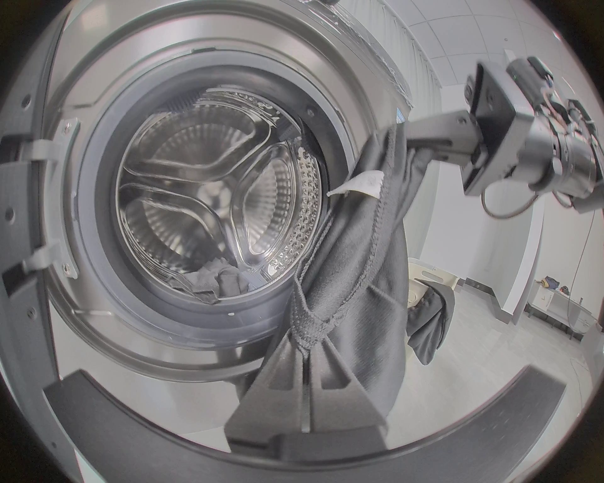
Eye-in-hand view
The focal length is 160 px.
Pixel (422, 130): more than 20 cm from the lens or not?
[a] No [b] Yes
[a] No
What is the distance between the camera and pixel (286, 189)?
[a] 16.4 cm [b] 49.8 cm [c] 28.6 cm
[b] 49.8 cm
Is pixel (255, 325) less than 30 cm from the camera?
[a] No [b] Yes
[b] Yes
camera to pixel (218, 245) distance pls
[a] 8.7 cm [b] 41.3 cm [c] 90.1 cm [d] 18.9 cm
[b] 41.3 cm
